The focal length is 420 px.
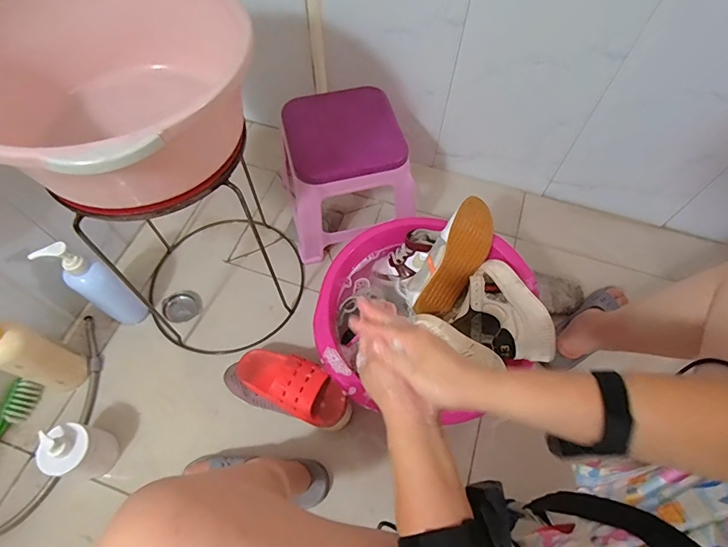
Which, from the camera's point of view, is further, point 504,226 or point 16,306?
point 504,226

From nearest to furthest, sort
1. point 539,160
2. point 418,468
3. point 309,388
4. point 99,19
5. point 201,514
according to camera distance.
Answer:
point 201,514
point 418,468
point 99,19
point 309,388
point 539,160

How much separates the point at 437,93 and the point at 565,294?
0.541 m

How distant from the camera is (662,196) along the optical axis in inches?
40.93

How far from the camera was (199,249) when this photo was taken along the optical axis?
101.9 centimetres

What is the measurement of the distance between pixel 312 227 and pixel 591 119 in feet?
2.160

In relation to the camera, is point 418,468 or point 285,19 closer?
point 418,468

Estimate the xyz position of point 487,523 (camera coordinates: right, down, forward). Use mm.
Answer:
(112, 226, 378)

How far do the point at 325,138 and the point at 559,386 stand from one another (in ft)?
2.157

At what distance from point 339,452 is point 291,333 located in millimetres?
287

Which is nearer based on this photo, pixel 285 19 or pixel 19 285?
pixel 19 285

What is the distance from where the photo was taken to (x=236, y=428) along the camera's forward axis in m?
0.837

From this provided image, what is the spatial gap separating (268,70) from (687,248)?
115.1 cm

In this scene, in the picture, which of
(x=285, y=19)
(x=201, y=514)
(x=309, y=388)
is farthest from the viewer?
(x=285, y=19)

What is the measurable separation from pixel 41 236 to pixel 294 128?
1.743 feet

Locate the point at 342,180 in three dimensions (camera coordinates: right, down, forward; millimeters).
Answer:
(-43, -183, 821)

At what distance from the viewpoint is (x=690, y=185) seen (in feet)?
3.285

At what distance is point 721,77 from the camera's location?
2.537 ft

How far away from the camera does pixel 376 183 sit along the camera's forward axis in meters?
0.836

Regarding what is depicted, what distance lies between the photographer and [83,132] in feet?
1.986

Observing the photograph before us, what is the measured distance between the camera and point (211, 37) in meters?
0.621

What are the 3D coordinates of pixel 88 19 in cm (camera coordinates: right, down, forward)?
(-36.6, -33.7, 55.5)

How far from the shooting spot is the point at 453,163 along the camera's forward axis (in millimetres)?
1095
